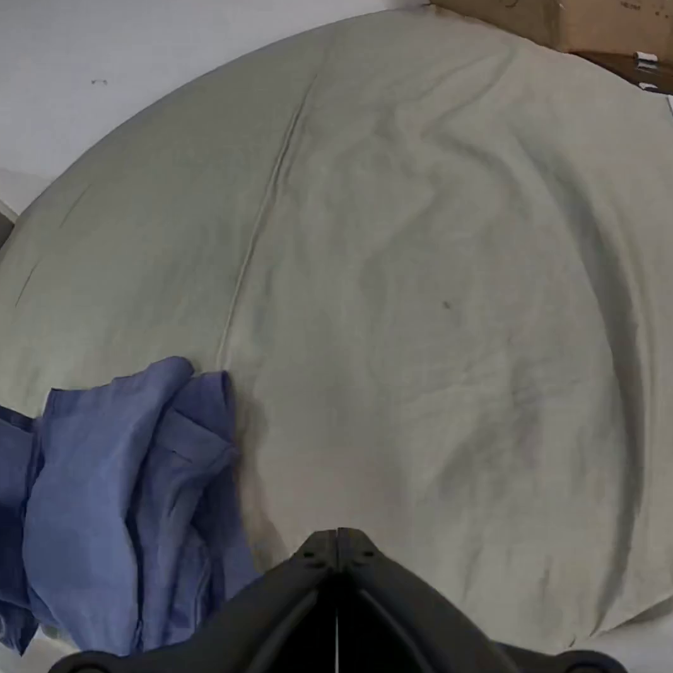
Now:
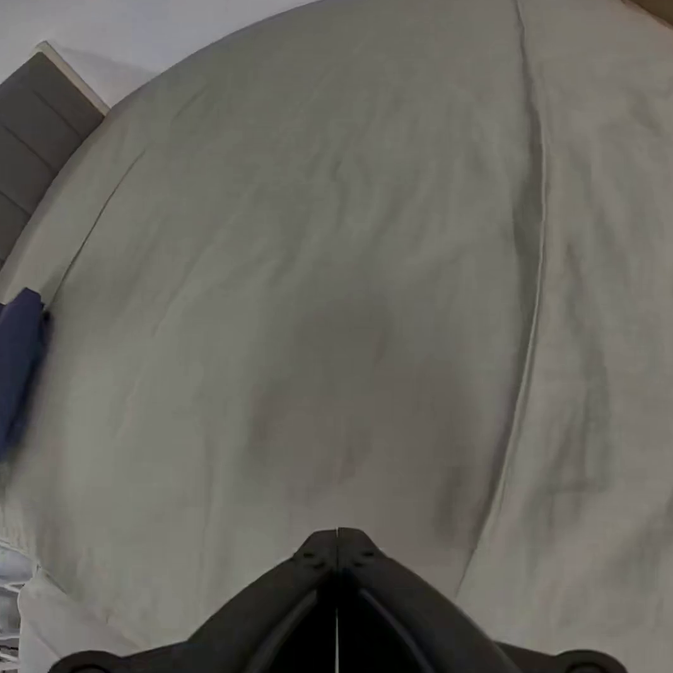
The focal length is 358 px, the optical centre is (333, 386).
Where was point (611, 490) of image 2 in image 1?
[286, 447]
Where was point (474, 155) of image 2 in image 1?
[223, 224]
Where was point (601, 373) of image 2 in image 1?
[277, 361]
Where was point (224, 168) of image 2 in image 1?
[82, 273]
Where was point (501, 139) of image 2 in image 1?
[246, 202]
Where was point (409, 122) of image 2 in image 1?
[191, 208]
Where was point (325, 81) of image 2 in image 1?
[152, 180]
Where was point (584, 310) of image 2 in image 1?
[270, 319]
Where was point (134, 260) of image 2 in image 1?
[30, 355]
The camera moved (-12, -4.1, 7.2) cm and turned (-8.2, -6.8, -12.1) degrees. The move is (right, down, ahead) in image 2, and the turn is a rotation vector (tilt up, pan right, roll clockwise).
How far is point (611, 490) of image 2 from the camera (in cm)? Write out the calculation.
In image 1: (286, 447)
Lens distortion: too large to triangulate
Depth by eye ≈ 11.5 cm
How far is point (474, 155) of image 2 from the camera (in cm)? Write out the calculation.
In image 1: (223, 224)
Lens distortion: too large to triangulate
Depth by eye ≈ 19.3 cm
